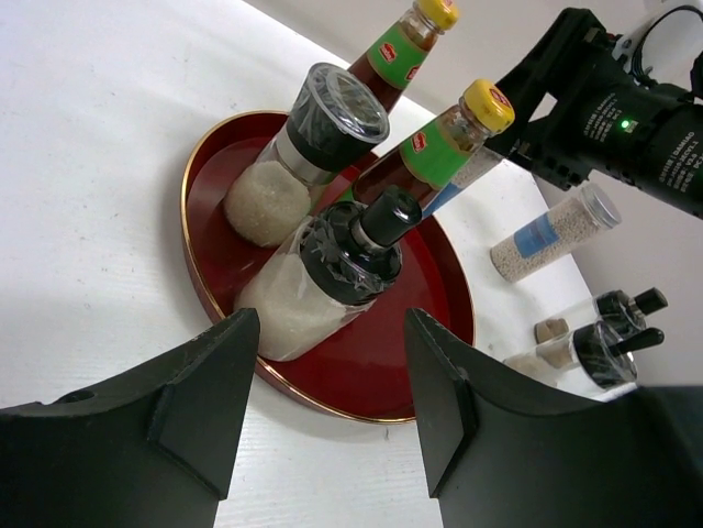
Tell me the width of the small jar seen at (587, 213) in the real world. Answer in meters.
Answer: 0.055 meters
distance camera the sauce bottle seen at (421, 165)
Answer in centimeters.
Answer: 27.0 centimeters
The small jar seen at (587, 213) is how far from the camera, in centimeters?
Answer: 49.0 centimeters
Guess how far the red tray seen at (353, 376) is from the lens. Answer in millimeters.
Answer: 328 millimeters
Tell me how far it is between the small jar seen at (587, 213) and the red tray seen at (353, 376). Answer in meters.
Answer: 0.350 meters
